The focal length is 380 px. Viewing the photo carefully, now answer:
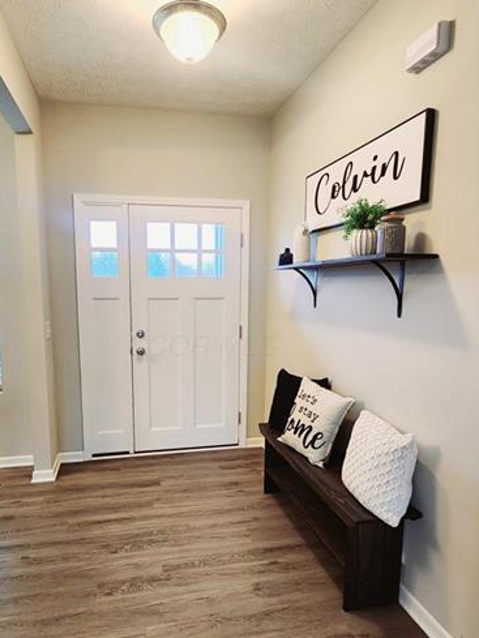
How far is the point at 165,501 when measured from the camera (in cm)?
238

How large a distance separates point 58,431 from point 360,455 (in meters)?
2.26

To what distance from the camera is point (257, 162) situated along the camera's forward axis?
3.21m

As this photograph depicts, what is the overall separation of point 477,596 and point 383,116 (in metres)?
2.01

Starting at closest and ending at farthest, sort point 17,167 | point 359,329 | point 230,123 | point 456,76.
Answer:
point 456,76 → point 359,329 → point 17,167 → point 230,123

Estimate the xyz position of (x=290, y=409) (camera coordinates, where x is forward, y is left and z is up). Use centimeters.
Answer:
(244, -30, -59)

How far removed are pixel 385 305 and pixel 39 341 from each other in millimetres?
2182

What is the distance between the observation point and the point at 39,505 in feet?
7.43

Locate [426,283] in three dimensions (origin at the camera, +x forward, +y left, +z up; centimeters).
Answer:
(165, -74, 13)

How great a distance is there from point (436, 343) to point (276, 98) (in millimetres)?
2194

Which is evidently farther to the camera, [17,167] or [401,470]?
[17,167]

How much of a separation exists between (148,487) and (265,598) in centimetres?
118

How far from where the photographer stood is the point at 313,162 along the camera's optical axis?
2.57 meters

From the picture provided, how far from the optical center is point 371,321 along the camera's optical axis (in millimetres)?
1997

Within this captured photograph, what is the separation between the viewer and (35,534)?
1985mm

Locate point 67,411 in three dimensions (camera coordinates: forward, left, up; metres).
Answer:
(2.87, 1.39, -0.75)

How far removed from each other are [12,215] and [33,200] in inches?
16.0

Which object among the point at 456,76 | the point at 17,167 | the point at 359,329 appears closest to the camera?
the point at 456,76

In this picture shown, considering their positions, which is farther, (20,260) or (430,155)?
(20,260)

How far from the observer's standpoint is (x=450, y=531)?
1503mm

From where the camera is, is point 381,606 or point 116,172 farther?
point 116,172

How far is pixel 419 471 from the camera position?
1.66m

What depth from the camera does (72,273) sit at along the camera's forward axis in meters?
2.83
